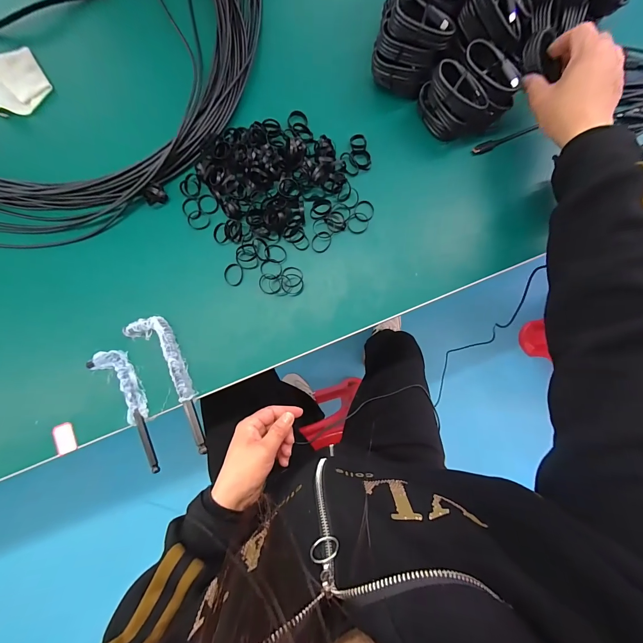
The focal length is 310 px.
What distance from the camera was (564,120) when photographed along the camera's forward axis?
308 mm

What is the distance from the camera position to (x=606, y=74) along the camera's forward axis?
286mm

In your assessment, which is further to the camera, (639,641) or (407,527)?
(407,527)

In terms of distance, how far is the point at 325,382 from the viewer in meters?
1.007

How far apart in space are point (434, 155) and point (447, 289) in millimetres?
182

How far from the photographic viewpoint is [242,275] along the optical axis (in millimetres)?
393

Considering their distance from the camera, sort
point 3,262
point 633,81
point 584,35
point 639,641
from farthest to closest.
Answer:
point 3,262 → point 633,81 → point 584,35 → point 639,641

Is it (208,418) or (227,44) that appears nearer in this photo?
(227,44)

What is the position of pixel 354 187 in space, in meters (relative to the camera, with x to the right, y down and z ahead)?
(0.043, -0.175, 0.399)

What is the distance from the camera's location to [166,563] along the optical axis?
0.963 ft

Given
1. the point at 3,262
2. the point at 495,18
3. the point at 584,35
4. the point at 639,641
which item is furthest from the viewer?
the point at 3,262

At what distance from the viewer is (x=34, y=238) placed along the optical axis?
0.436 meters

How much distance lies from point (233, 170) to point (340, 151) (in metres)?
0.142

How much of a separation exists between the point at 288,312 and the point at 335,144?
0.234 m

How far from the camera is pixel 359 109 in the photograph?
1.375ft

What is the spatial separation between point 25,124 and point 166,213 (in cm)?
25.7

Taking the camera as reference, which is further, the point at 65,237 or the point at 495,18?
the point at 65,237

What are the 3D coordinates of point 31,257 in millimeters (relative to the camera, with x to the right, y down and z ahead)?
(-457, -101, 481)

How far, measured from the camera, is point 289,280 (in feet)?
1.279

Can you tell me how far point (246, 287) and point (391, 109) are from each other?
0.312 m

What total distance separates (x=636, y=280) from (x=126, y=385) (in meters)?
0.519

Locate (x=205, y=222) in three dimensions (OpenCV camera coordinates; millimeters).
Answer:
(-153, -131, 403)

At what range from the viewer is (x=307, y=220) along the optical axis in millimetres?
395
